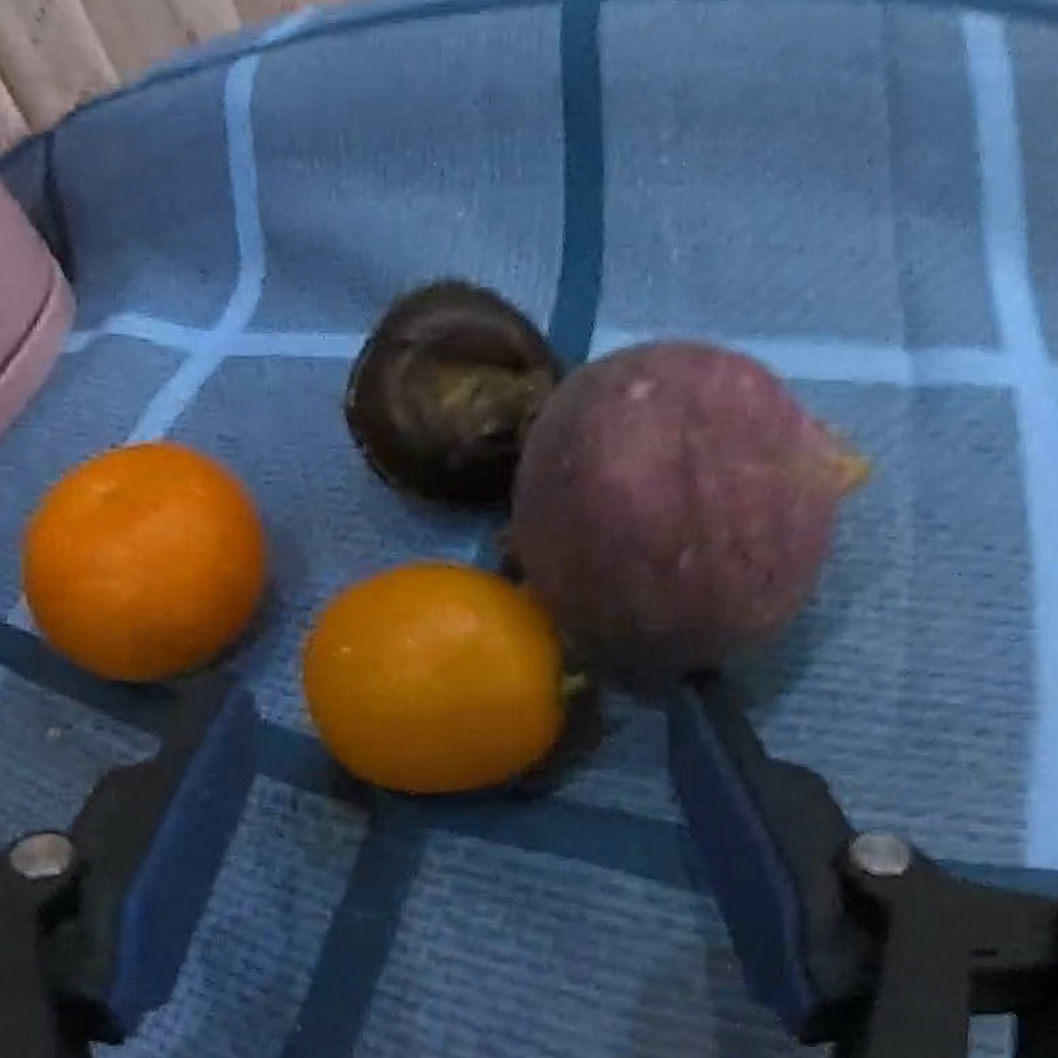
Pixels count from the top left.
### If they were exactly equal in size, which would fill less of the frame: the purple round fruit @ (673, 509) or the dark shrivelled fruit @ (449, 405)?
the dark shrivelled fruit

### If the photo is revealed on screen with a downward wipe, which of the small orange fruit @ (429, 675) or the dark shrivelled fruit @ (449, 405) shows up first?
the dark shrivelled fruit

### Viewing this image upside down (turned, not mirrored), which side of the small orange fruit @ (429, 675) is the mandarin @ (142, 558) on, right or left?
right

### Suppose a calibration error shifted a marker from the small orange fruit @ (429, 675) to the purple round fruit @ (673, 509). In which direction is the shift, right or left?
right

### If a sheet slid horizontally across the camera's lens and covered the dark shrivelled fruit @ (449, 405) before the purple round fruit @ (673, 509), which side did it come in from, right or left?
left

